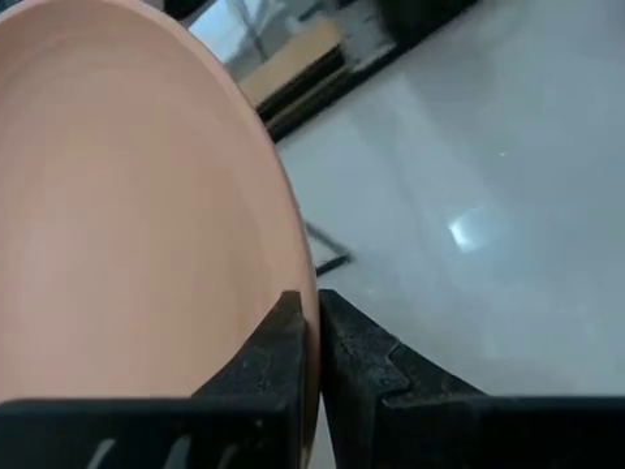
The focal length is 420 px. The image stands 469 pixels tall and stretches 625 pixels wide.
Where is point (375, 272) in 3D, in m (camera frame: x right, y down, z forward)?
(0.058, 0.036, 0.402)

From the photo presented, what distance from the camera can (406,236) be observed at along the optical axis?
39.6 centimetres

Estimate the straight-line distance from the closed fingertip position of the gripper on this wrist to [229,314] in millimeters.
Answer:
38

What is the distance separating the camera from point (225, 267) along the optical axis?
0.442ft

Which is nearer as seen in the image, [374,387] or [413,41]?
[374,387]

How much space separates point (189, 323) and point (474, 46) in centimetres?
40.8

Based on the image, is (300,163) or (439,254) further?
(300,163)

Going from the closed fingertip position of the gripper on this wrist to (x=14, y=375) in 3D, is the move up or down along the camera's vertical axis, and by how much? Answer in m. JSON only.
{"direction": "down", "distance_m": 0.041}

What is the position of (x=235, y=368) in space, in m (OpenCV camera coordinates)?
(-0.012, 0.021, 0.065)

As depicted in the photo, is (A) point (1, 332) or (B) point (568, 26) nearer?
(A) point (1, 332)

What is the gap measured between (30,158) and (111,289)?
0.222 feet

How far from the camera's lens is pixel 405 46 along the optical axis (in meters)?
0.47

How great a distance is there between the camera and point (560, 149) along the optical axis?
34.5cm

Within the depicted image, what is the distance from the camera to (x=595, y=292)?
0.983ft

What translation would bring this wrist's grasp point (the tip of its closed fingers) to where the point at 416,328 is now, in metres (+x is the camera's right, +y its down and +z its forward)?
(0.085, 0.059, 0.252)

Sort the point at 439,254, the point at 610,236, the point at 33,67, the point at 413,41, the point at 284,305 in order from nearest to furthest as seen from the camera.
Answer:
the point at 284,305 → the point at 33,67 → the point at 610,236 → the point at 439,254 → the point at 413,41

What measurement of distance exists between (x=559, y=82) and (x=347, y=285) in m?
0.25

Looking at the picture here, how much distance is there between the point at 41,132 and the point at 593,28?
1.361 feet

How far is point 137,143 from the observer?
0.15 meters

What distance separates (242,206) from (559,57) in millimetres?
362

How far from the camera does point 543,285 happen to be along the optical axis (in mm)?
319

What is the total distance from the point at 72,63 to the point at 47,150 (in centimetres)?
3.9

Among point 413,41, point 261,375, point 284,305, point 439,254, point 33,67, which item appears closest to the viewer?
point 261,375

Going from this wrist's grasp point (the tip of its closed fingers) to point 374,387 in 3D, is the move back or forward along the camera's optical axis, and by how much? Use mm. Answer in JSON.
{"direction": "back", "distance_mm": 47}

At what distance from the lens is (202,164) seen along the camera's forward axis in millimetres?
134

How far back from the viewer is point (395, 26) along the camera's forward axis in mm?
473

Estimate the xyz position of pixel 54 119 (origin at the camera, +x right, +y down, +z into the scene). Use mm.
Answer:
(-103, -46, 160)
